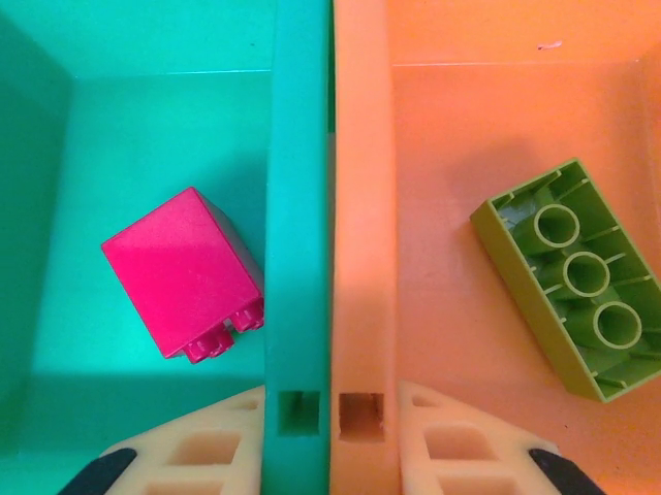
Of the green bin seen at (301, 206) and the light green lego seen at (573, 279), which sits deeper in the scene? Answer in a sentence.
Comparing the light green lego seen at (573, 279) and the green bin seen at (301, 206), the more distant object is the light green lego.

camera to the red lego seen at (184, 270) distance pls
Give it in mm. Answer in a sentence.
The red lego seen at (184, 270) has a depth from the camera of 112 mm.

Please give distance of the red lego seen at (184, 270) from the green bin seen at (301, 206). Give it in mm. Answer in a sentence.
The distance separating the red lego seen at (184, 270) and the green bin seen at (301, 206) is roughly 59 mm.

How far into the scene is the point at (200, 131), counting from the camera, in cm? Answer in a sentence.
In this image, the depth of the point at (200, 131) is roughly 15.5 cm.

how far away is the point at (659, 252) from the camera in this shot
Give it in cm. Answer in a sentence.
Looking through the camera, the point at (659, 252) is about 13.6 cm away.

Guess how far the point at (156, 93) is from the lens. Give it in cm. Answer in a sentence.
The point at (156, 93) has a depth from the camera of 15.7 cm.

